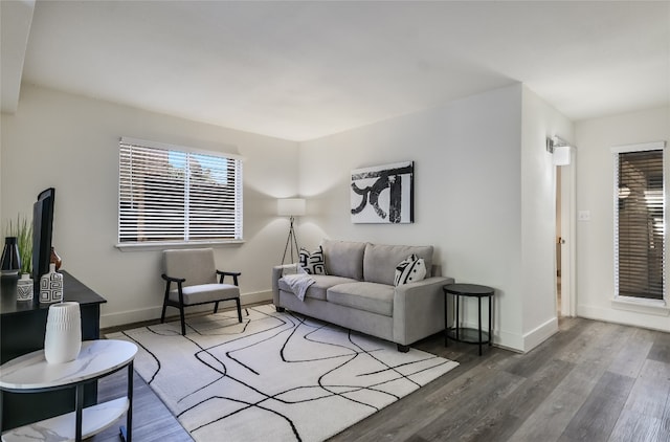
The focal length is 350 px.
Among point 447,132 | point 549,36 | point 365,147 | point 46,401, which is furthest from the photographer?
point 365,147

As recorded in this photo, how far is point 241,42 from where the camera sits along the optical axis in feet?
8.35

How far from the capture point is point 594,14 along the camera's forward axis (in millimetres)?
2180

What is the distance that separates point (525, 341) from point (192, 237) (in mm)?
3974

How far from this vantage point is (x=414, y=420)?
82.7 inches

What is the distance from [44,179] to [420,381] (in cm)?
397

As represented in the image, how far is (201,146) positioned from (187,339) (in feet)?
8.09

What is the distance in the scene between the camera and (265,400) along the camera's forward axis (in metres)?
2.32

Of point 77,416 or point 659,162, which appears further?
point 659,162

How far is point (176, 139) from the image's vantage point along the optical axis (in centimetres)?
438

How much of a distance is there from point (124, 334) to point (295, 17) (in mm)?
3424

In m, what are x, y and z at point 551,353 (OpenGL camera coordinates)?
(1.98, -1.21, -3.21)

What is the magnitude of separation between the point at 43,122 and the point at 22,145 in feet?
0.98

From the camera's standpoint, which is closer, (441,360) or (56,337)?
(56,337)

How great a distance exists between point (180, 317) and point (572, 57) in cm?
454

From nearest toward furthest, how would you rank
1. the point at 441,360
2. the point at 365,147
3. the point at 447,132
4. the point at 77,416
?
the point at 77,416 < the point at 441,360 < the point at 447,132 < the point at 365,147

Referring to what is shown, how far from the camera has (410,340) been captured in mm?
3166

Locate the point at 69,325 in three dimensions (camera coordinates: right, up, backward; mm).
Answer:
(-1150, -451, -1516)

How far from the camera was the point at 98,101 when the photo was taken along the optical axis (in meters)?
3.80

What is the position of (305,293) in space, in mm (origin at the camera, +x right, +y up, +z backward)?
(-345, -841, -4043)

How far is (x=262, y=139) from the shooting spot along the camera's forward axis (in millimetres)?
5246

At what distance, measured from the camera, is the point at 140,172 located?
13.5 ft
